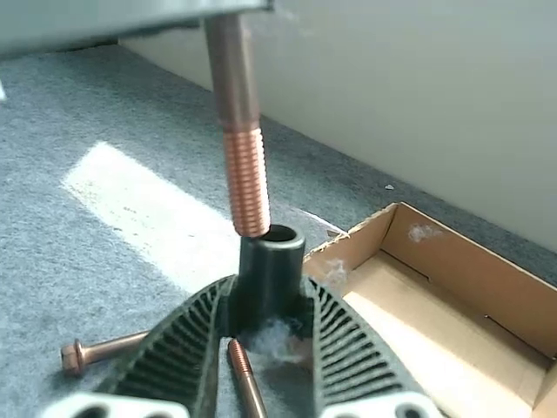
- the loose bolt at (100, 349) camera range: 21.9 cm
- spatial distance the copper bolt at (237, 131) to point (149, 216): 26.7 cm
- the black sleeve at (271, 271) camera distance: 10.2 cm
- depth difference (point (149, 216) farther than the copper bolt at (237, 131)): 24.3 cm
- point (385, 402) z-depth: 7.4 cm
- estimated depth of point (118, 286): 27.2 cm
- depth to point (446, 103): 42.6 cm
